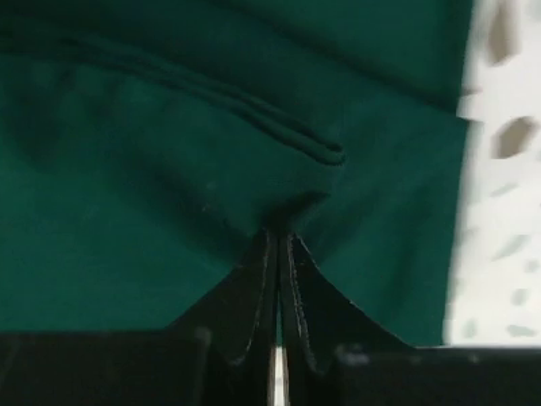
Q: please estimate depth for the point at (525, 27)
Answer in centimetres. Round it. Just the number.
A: 17
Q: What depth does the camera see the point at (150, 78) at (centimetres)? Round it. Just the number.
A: 16
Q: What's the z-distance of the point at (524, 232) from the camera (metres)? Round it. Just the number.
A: 0.23
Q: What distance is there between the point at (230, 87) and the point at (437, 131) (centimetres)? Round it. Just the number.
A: 8
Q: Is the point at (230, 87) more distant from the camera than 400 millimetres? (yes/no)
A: No
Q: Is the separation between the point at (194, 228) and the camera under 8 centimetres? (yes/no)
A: No
